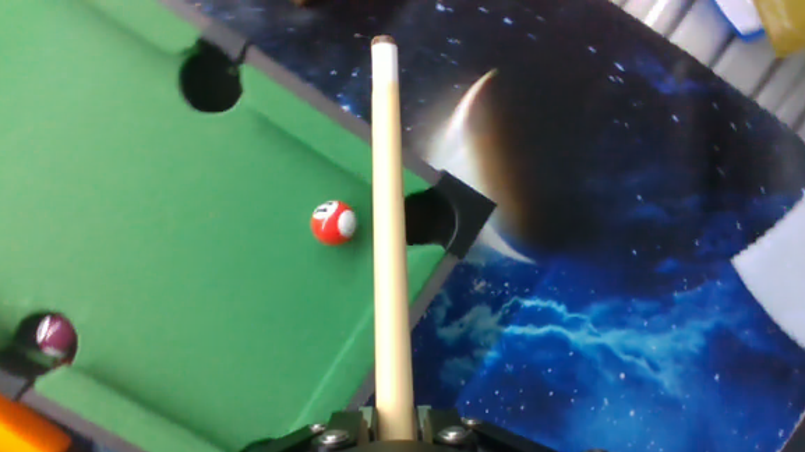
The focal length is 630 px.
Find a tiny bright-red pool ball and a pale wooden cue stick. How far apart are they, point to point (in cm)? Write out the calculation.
Tiny bright-red pool ball: at (335, 222), depth ≈ 34.2 cm
Pale wooden cue stick: at (396, 426), depth ≈ 15.8 cm
Gap in the image plane ≈ 6.8 cm
Depth gap = 34.2 − 15.8 = 18.4 cm
Distance = √(gap in the image plane² + depth gap²) = √(6.8² + 18.4²) = 19.6 cm
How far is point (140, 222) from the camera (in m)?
0.355
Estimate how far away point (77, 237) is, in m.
0.352
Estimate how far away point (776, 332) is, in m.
0.462
